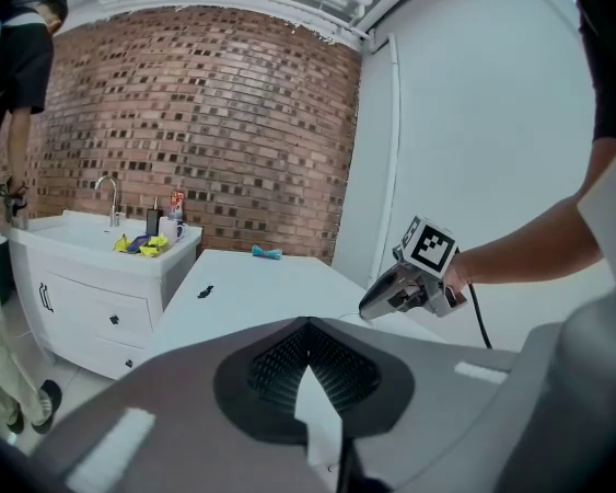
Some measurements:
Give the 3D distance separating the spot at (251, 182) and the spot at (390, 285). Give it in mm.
835 mm

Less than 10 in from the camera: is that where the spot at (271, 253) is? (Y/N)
N

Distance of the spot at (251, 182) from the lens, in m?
0.838 m

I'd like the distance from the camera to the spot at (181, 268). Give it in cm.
55.6 cm

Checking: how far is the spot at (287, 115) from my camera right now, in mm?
810 mm

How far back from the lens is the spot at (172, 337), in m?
0.210 m

